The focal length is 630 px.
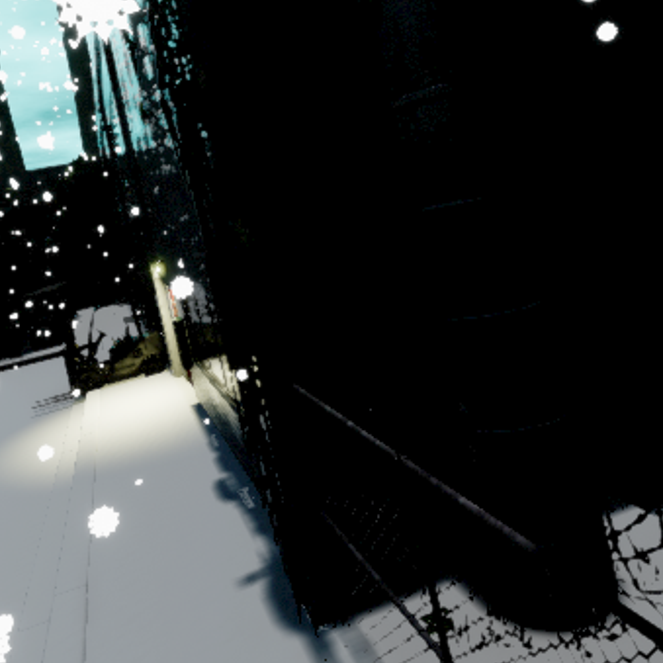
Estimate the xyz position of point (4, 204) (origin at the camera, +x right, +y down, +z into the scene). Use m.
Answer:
(-18.36, -7.10, 32.74)

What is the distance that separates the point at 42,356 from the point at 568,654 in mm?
24687

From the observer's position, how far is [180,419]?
39.9ft

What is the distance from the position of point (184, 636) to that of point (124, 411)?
852 cm

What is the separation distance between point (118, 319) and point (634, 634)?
103ft

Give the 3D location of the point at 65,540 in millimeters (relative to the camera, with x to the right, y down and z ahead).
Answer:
(-3292, 2479, 7952)

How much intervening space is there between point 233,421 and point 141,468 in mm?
2067

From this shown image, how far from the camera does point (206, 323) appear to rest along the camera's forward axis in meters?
10.3

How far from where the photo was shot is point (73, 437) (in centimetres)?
1320

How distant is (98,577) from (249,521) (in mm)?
1691

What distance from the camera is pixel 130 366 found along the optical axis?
16.5 meters

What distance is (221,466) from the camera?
943cm

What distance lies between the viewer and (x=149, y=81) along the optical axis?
8.98 metres

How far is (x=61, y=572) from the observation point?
23.6 ft

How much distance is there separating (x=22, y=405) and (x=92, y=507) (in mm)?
10441

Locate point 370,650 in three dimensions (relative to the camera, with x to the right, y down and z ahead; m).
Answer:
(0.24, 2.29, 5.21)

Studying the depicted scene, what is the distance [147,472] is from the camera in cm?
978

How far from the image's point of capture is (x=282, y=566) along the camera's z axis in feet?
21.5
